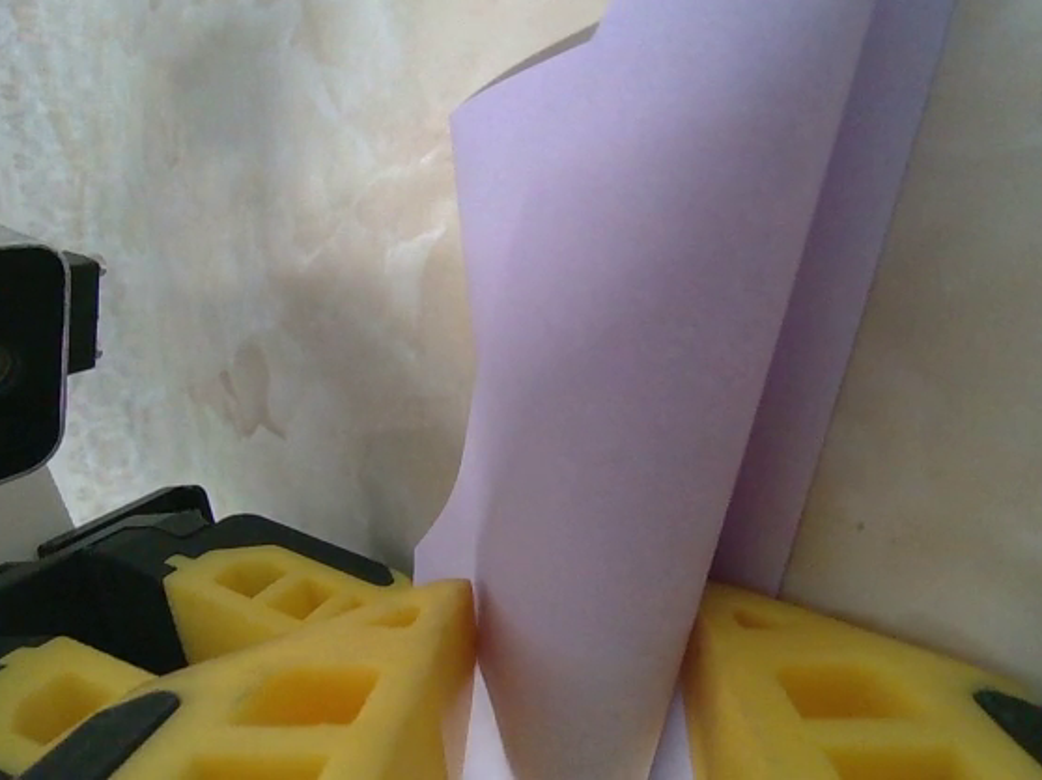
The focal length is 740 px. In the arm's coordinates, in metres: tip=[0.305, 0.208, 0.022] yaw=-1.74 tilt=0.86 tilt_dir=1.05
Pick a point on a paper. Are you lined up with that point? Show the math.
Paper: pixel (641, 174)
Spot straight below the gripper: (582, 617)
Offset right in the image ≈ 0.016 m
Offset up in the image ≈ 0.054 m
Image right, in the arm's axes = (cos(yaw), sin(yaw)) = (cos(-1.74), sin(-1.74)) = (-0.168, -0.986)
Image up, in the arm's axes = (-sin(yaw), cos(yaw)) = (0.986, -0.168)
Move = offset right × image right + offset up × image up = 0.016 × (-0.168, -0.986) + 0.054 × (0.986, -0.168) = (0.051, -0.025) m
New position = tip + move = (0.305, 0.208) + (0.051, -0.025) = (0.356, 0.183) m
Length of the move = √(0.051² + (-0.025)²) = 0.057 m
Lined up (within 0.02 m)? 0.057 ≥ 0.02, so no
